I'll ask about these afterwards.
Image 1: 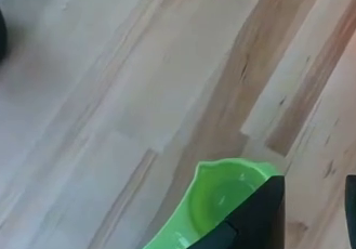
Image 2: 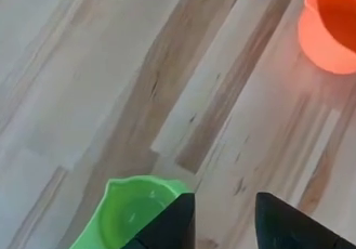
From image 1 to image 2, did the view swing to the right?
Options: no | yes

yes

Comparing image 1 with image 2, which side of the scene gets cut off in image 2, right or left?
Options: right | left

left

